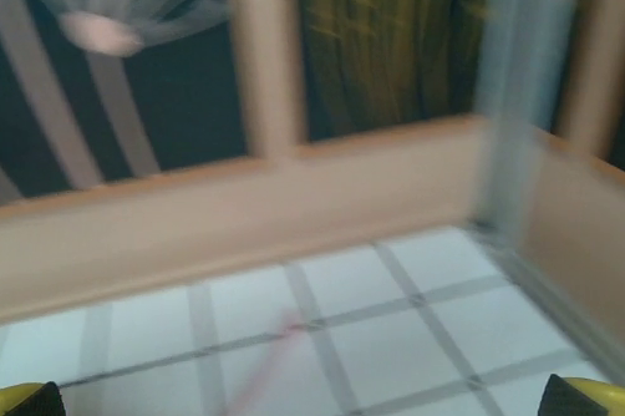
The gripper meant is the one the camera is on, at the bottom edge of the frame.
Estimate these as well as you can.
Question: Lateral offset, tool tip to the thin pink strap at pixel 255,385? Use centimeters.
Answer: Maybe 3.1 centimeters to the left.

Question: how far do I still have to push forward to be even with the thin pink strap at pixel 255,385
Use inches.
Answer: 9.1 inches from the fingertips.

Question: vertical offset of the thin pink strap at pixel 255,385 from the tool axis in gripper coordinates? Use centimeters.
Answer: You'd move 22.1 centimeters down.

